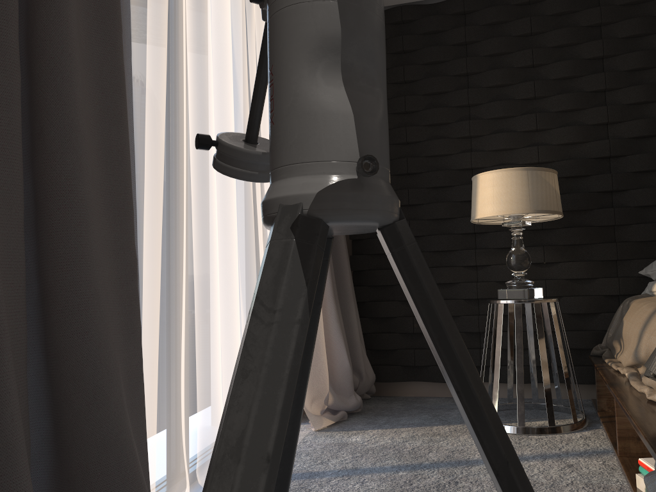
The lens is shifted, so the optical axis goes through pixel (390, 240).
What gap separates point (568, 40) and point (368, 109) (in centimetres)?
333

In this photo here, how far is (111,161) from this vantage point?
1.01 metres

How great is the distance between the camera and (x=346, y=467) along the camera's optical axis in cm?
217

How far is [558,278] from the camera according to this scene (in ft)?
10.8

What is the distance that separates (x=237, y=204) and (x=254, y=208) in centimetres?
19

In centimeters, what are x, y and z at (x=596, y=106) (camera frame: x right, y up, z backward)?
(121, 79, -332)

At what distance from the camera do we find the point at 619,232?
324 cm

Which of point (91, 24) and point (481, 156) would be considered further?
point (481, 156)

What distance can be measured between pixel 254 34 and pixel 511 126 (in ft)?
5.71

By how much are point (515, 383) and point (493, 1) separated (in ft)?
7.67

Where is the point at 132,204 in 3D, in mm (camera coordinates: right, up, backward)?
(-474, 67, -1037)

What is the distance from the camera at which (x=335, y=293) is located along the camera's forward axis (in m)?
3.14

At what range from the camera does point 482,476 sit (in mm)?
2022

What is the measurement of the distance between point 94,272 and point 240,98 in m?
1.31

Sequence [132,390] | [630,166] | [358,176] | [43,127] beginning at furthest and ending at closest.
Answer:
1. [630,166]
2. [132,390]
3. [43,127]
4. [358,176]

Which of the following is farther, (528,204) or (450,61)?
(450,61)

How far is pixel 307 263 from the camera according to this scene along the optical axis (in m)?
0.36

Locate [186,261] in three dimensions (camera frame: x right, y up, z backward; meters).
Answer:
(-0.60, -0.06, -1.65)

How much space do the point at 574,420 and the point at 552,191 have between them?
1076 millimetres

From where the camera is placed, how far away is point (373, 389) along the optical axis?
11.5 feet

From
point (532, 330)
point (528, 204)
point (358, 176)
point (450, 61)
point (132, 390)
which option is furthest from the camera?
point (450, 61)

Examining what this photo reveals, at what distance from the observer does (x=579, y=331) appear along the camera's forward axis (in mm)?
3224

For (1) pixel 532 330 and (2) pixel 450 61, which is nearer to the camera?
(1) pixel 532 330
